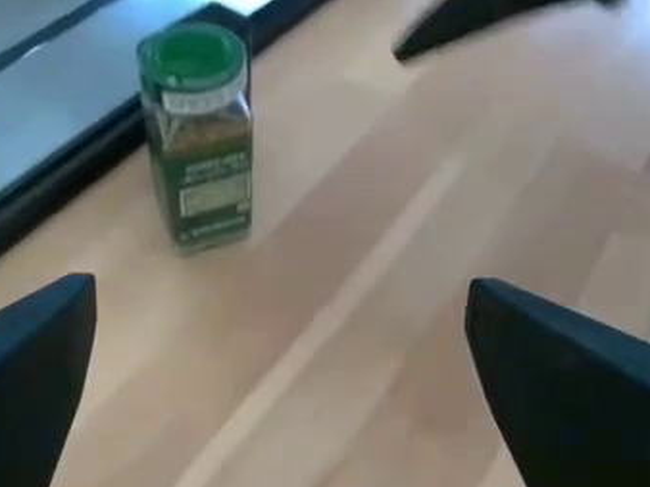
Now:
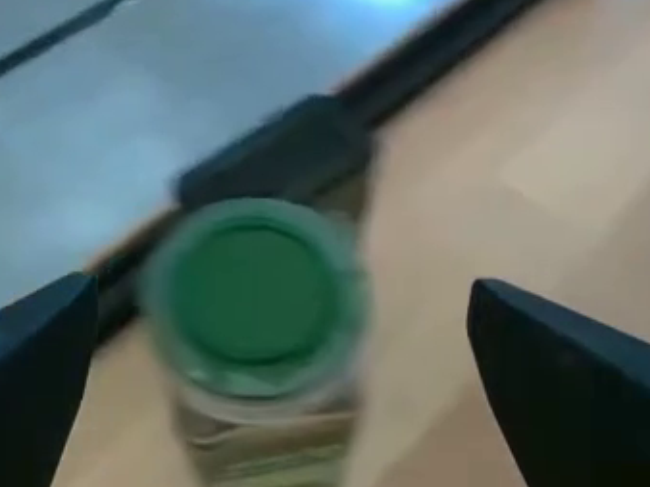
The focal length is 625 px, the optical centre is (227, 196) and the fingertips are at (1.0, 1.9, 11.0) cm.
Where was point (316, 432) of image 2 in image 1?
[228, 138]
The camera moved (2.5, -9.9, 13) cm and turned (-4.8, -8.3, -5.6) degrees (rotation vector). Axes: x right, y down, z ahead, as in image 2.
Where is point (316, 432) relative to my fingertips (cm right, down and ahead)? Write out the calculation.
In image 1: (228, 138)
Lens distortion: small
With the camera's turn undone = (228, 138) rotated by (4.8, 8.3, 5.6) degrees = (328, 89)
Shift in y = 89 − 432 = -343 px
Pixels from centre = 89 − 196 = -107 px
Depth = (focal length × move down − pixels from centre × move ahead) / shift = (625 × (-9.9) − (-107) × 13) / (-343) = (-6187.5 − (-1391)) / (-343) = -4796.5 / (-343) = 14.0 cm
Right of the camera = (x − centre x) × depth / focal length = (316 − 227) × 14.0 / 625 = 2.0 cm
Down from the camera = (y − centre y) × depth / focal length = (432 − 196) × 14.0 / 625 = 5.3 cm
From the fingertips = (right, down, depth) − fingertips = (2.0, 5.3, 14.0) − (1.0, 1.9, 11.0) = (1.0, 3.4, 3.0) cm
Between the fingers? no
